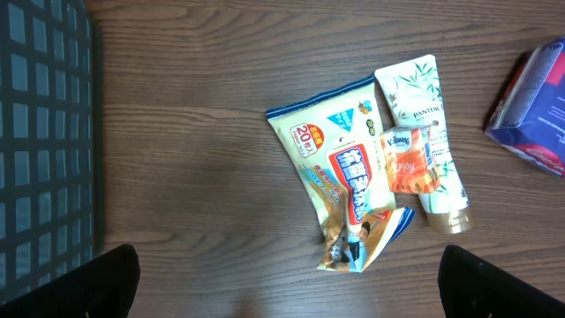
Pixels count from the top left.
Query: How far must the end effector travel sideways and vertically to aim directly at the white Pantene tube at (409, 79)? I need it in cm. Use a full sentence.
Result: The gripper is lined up with the white Pantene tube at (409, 79) once it moves 15.1 centimetres to the right and 0.7 centimetres up.
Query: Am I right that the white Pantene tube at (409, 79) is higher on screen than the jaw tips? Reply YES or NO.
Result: YES.
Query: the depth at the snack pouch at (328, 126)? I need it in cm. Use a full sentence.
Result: By my estimate, the snack pouch at (328, 126) is 32.5 centimetres from the camera.
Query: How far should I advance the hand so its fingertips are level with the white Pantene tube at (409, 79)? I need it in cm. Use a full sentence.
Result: Along the tool axis, the white Pantene tube at (409, 79) sits beyond the tool tip by 28.1 centimetres.
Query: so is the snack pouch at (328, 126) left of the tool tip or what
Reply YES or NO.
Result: NO
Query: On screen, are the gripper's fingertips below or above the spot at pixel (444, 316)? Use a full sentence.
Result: The gripper's fingertips appear above the spot at pixel (444, 316) in the picture.
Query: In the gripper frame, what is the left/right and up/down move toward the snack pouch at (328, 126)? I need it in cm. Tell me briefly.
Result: You'd move 5.2 centimetres to the right and 3.7 centimetres down.
